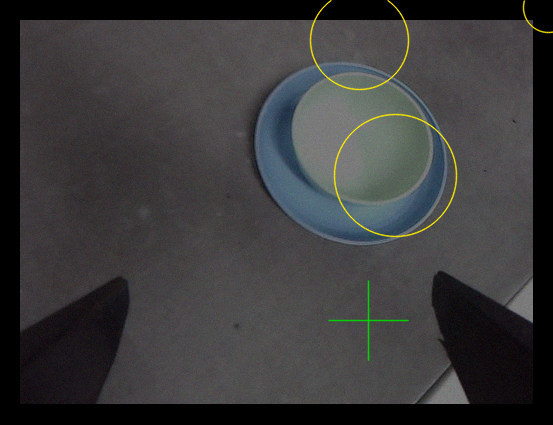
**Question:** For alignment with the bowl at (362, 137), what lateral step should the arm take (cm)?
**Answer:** right: 8.6

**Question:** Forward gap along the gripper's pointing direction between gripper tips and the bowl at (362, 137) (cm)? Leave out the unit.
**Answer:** 35.5

